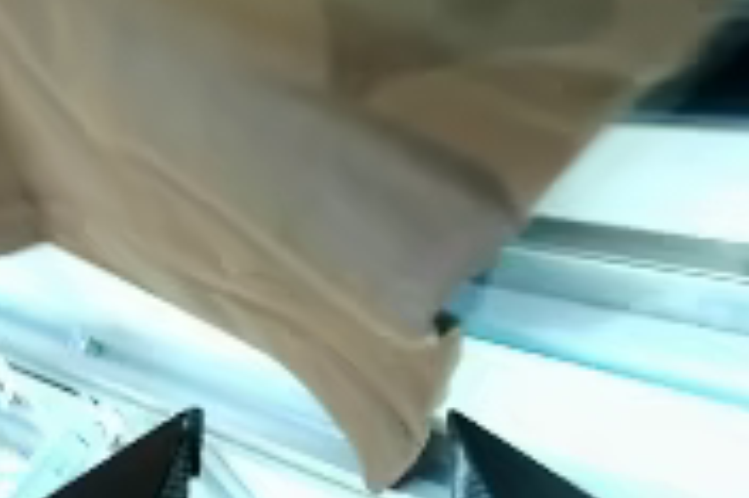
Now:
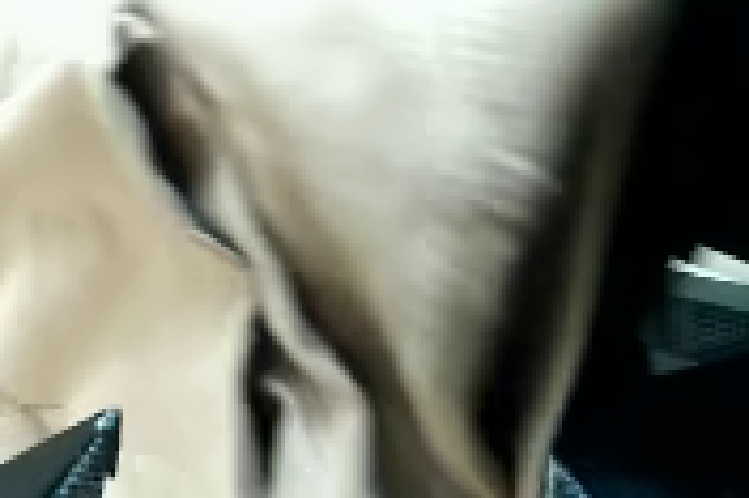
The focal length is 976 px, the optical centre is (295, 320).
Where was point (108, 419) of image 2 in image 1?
on the gripper
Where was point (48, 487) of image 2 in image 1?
on the gripper
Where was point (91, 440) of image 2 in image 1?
on the gripper
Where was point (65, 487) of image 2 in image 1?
on the gripper
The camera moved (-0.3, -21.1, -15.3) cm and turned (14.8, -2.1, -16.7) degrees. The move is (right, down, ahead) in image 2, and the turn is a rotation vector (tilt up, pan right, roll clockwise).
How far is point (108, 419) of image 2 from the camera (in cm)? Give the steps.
In image 1: it moves with the camera, so can't triangulate
Estimated depth ≈ 15.8 cm
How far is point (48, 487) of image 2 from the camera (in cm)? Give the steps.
In image 1: it moves with the camera, so can't triangulate
Estimated depth ≈ 13.0 cm
